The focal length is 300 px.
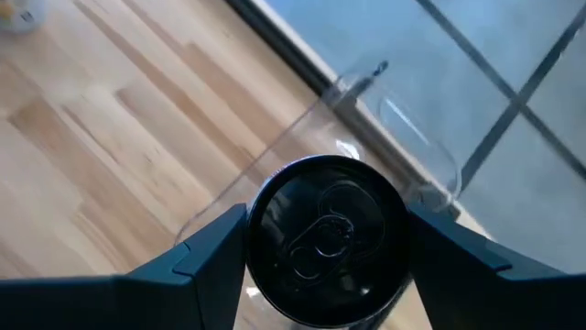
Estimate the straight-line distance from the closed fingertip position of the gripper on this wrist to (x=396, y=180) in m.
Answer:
0.321

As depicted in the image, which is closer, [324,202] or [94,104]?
[324,202]

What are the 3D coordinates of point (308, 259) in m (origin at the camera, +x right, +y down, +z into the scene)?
(0.003, 0.031, 0.097)

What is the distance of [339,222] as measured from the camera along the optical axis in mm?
98

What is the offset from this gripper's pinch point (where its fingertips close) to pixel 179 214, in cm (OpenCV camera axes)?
(-14.5, 3.7, 22.2)

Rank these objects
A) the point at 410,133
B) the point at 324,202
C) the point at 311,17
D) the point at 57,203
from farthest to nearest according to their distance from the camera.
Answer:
1. the point at 311,17
2. the point at 410,133
3. the point at 57,203
4. the point at 324,202

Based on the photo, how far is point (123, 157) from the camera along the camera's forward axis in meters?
0.326

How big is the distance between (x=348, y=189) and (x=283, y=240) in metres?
0.027

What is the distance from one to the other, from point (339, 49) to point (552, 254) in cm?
166.6

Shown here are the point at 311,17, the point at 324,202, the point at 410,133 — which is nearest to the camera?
the point at 324,202

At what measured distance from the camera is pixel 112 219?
31.3 cm

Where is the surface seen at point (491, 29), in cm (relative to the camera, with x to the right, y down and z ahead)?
(121.5, -85.5, 186.1)

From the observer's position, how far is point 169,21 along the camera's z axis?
1.194 ft

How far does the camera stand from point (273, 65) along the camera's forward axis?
390mm

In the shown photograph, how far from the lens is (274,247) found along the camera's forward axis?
98mm

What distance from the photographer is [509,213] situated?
5.400ft

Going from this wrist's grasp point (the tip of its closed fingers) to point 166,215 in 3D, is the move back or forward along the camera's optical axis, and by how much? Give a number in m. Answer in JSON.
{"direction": "forward", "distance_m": 0.218}

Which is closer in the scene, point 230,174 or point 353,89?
point 230,174

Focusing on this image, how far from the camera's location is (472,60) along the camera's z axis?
1.771 meters

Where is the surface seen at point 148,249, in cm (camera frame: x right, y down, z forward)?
(-16.2, 9.1, 31.8)

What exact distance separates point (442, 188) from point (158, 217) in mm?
357

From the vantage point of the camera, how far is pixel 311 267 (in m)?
0.097

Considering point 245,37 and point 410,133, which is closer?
point 245,37

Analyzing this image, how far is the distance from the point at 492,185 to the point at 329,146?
5.353 ft

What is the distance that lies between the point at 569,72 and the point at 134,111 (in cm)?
268.4

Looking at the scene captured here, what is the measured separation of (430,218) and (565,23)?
2.877 meters

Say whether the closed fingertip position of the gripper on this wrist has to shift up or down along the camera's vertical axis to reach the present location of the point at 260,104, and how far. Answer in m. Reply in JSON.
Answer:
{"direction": "up", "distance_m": 0.096}
